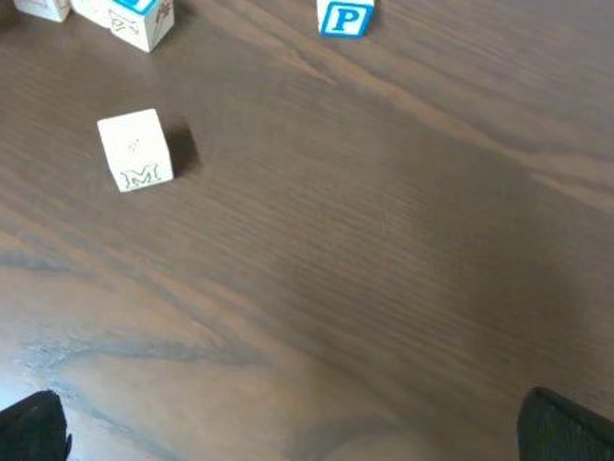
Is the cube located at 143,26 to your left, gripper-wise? Yep.
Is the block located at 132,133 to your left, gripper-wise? Yep.
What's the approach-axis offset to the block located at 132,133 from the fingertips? Roughly 17.1 cm.
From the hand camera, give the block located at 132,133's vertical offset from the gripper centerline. Up 2.9 cm.
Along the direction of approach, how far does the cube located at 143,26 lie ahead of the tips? Roughly 22.6 cm.
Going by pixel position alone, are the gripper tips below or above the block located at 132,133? Below.
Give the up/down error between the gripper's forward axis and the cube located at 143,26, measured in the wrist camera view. Up 8.1 cm.
